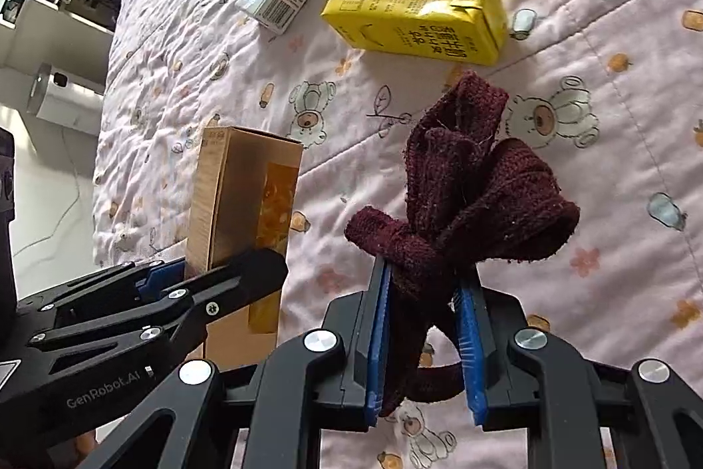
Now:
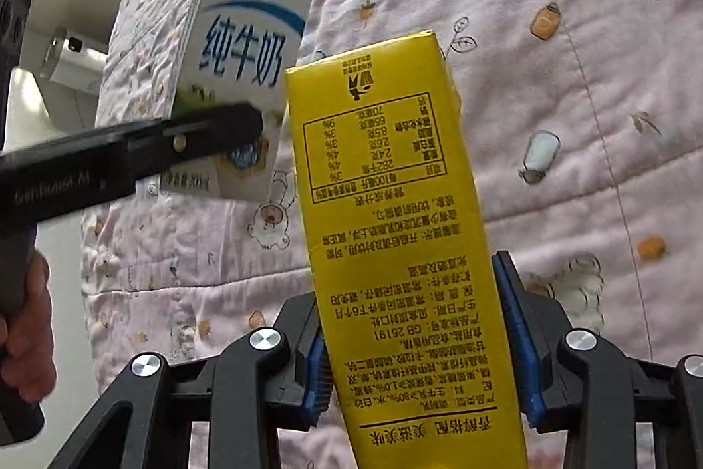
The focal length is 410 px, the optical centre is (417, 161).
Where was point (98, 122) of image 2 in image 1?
[106, 121]
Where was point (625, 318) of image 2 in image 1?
[614, 115]
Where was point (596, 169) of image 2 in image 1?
[565, 22]
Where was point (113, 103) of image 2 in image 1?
[122, 98]
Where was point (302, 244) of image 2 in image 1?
[338, 134]
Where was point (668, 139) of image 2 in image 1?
out of view
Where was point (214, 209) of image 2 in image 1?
hidden
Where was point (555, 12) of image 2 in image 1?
out of view
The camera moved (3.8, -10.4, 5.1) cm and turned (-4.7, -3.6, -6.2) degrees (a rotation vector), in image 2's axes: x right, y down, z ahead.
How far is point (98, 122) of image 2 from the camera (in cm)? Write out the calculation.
Match in image 1: (106, 121)
Lens distortion: too large to triangulate
Depth: about 50.0 cm
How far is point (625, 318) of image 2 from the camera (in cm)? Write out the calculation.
Match in image 1: (614, 115)
Lens distortion: too large to triangulate
Depth: about 16.0 cm
